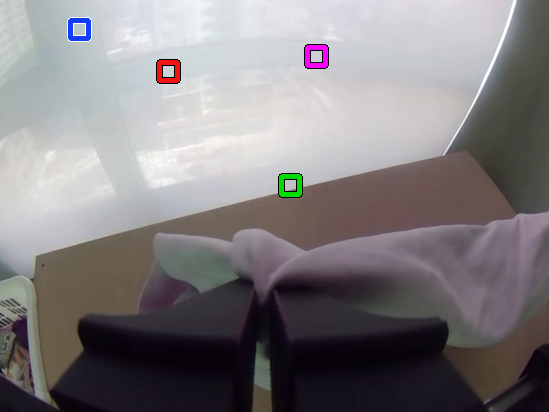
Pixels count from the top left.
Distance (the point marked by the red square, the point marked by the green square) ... 0.531 m
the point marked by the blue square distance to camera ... 0.285 m
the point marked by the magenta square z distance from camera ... 0.537 m
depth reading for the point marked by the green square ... 0.862 m
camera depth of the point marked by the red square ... 0.446 m
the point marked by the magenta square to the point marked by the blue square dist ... 0.506 m
